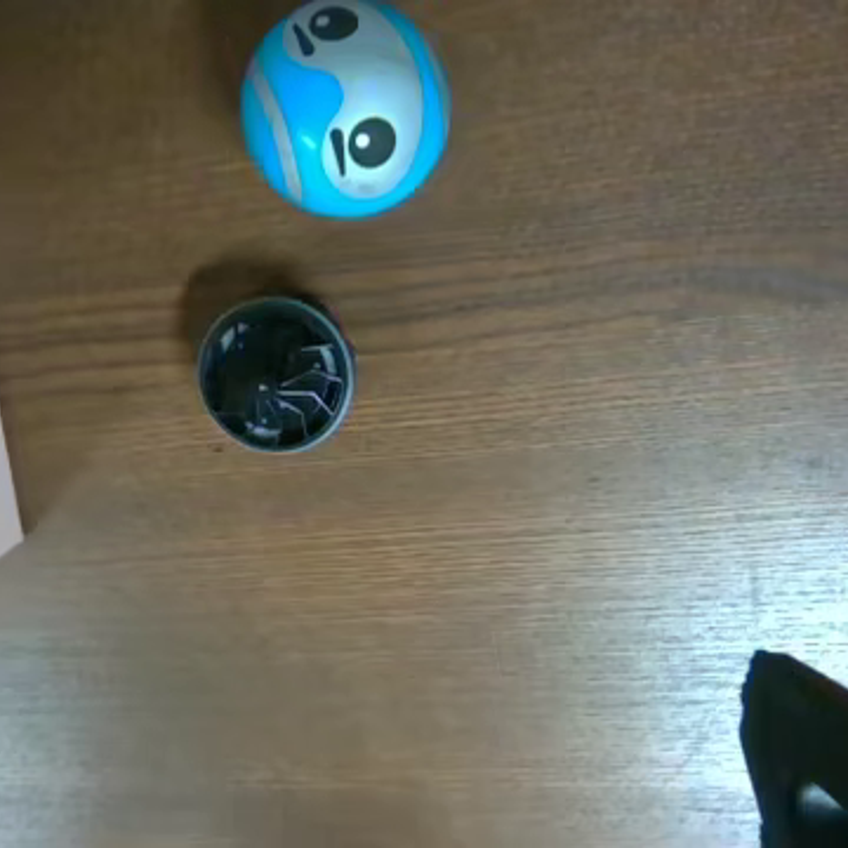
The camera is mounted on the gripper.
What's the minimum gripper opening that fits around the small black disc?
5.3 centimeters.
Depth reading at the small black disc?
25.3 centimeters.
